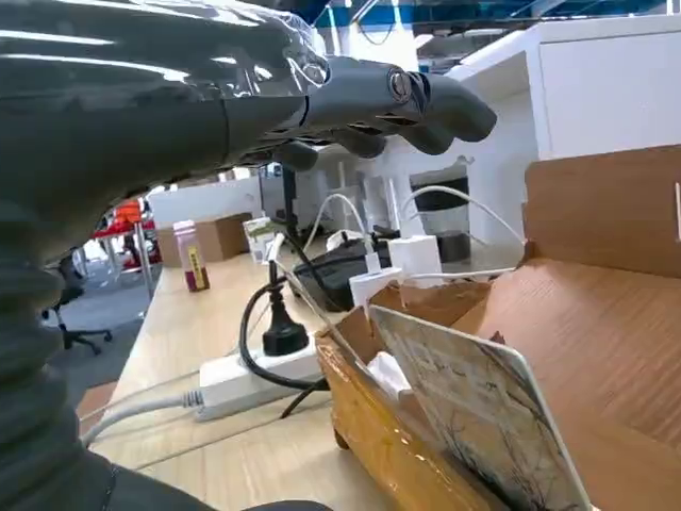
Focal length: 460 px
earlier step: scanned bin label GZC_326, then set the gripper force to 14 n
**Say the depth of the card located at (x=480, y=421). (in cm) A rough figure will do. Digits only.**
10

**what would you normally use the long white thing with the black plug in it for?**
it's for powering several devices from one wall outlet.

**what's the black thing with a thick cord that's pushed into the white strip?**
a power plug

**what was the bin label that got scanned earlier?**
the bin label was GZC_326.

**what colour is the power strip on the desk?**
the power strip is white.

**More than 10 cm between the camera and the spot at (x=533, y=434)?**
no

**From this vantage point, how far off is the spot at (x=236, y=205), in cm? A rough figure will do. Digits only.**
150

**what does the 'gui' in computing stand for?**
graphical user interface

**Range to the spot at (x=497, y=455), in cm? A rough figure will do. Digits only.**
10

